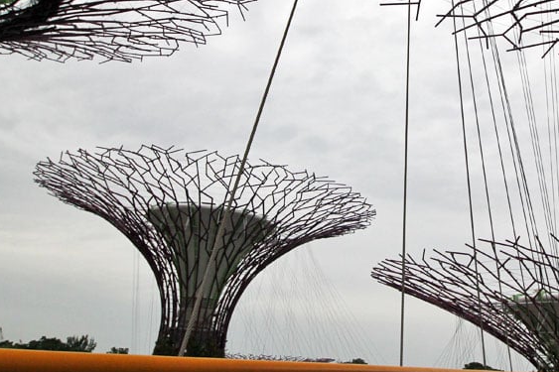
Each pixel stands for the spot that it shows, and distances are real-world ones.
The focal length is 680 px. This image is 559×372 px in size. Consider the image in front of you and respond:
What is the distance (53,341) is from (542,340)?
509 inches

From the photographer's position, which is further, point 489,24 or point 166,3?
point 166,3

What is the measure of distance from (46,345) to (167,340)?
4340 mm

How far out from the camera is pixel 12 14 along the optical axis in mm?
12706

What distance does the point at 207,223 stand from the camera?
1746cm

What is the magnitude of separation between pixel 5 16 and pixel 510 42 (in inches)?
349

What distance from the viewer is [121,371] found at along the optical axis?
1.25 meters

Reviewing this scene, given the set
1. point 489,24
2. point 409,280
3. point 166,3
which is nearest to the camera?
point 489,24

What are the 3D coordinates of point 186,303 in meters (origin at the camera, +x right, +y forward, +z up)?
(-2.14, 17.11, -2.76)

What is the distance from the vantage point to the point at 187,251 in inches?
679

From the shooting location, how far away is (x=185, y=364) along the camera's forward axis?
1361 millimetres

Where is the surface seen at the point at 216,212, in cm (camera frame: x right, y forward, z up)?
(-150, 1764, -63)

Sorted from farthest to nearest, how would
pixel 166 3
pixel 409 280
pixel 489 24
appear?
1. pixel 409 280
2. pixel 166 3
3. pixel 489 24

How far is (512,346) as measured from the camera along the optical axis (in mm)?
15788

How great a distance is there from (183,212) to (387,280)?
529 centimetres

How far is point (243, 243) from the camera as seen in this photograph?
57.7 ft

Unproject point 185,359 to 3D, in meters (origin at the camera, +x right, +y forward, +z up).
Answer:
(-0.18, 1.41, -0.34)

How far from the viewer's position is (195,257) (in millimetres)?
17353

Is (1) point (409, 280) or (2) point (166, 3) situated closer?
(2) point (166, 3)

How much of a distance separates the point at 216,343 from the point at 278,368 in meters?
16.4

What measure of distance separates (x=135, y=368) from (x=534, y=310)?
15.6 metres

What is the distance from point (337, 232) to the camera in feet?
60.9
